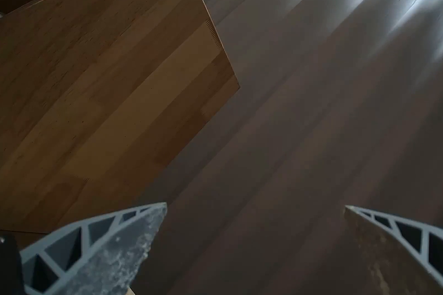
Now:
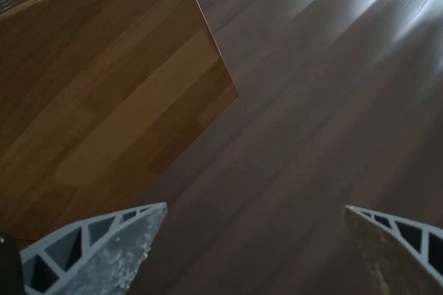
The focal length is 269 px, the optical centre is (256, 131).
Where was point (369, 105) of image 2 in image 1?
[368, 95]
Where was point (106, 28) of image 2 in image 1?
[114, 22]
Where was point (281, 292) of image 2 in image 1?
[286, 280]
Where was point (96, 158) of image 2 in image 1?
[105, 151]
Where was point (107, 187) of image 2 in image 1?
[116, 179]
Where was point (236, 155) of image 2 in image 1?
[238, 148]
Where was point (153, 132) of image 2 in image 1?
[159, 124]
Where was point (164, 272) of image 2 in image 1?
[170, 264]
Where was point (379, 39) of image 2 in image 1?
[376, 29]
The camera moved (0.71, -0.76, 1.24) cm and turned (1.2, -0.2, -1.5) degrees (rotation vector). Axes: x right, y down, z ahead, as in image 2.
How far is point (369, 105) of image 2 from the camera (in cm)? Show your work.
Match in image 1: (368, 95)
Lens distortion: small
Without the rotation = (368, 95) rotated by (-1.2, 0.2, 1.5) degrees = (370, 104)
Shift in x = 370 - 369 = 1 px, too small to triangulate
Depth ≈ 103.1 cm
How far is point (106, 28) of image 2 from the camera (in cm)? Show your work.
Match in image 1: (114, 22)
Lens distortion: too large to triangulate
Depth ≈ 24.8 cm
